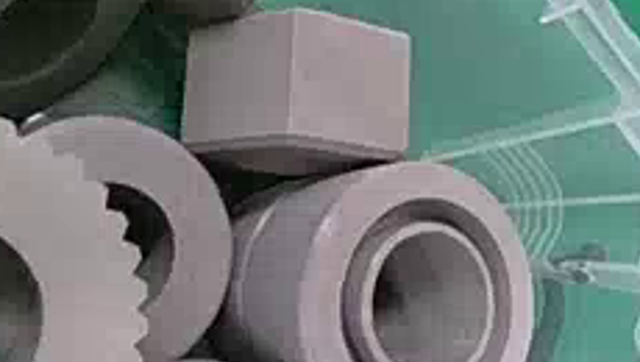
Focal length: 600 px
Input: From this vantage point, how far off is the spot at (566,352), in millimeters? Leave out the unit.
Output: 235
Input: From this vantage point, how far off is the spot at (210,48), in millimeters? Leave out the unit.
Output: 229
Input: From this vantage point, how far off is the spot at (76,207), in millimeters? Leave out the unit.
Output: 162
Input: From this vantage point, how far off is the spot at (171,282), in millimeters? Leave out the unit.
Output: 214
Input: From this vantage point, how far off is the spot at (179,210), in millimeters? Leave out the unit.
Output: 219
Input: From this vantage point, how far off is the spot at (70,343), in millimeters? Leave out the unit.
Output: 158
